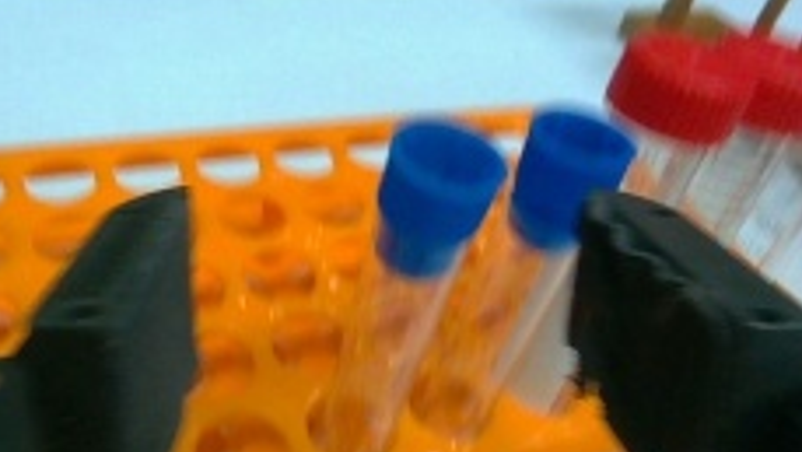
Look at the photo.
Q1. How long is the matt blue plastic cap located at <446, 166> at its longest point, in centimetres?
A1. 2.3

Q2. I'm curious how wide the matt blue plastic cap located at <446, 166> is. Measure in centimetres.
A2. 1.4

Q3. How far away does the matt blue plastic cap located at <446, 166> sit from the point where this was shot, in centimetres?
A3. 10.8

